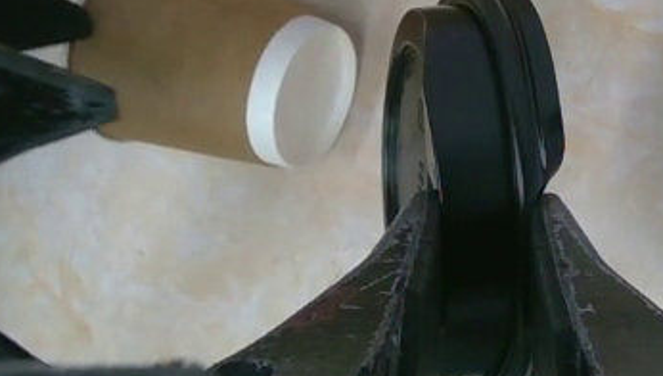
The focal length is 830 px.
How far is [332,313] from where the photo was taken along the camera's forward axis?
0.309 ft

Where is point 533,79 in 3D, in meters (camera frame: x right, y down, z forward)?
(0.035, -0.019, 0.141)

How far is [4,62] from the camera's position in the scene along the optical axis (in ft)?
0.894

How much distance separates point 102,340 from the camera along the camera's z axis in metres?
0.458

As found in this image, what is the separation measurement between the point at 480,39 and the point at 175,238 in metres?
0.305

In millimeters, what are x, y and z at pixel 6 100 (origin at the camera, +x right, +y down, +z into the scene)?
(-97, -28, 280)

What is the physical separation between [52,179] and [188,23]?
18.4 cm

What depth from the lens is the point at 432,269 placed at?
11.6 cm

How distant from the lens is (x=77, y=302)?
47.0cm

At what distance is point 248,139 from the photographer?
0.337 m

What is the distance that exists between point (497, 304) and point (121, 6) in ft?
0.815

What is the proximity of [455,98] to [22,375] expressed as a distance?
0.368 ft

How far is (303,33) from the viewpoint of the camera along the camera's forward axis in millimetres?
330

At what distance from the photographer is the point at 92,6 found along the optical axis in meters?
0.351

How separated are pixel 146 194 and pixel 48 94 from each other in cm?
16.4

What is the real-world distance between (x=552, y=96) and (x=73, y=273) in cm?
37.7

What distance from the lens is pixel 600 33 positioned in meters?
0.308

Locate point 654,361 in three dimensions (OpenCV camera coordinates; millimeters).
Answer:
(30, 16, 75)
